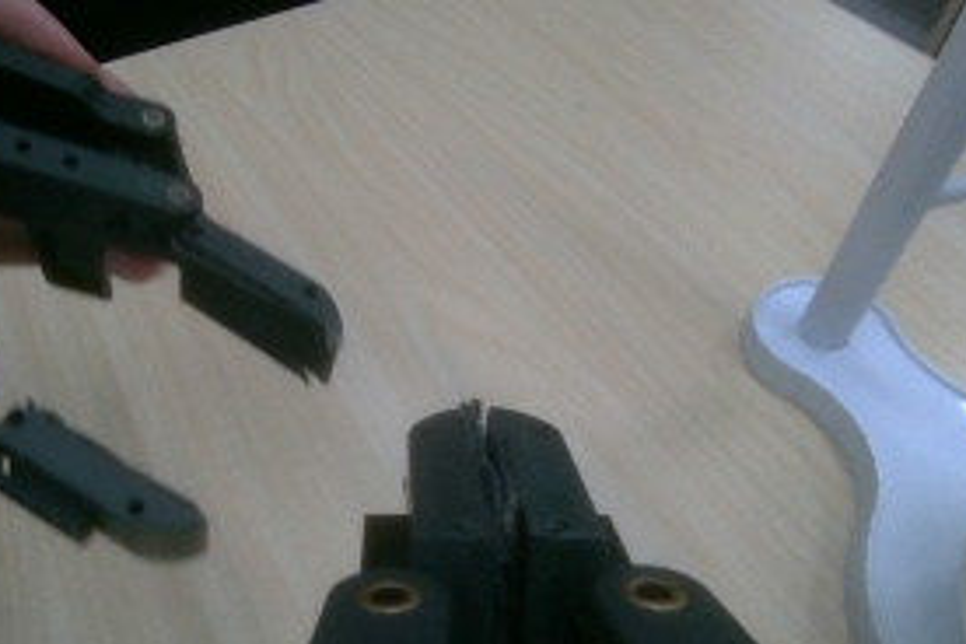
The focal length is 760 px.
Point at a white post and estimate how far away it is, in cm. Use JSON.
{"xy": [855, 278], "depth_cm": 27.6}
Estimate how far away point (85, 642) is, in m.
0.26
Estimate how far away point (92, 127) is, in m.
0.17
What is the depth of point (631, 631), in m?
0.07
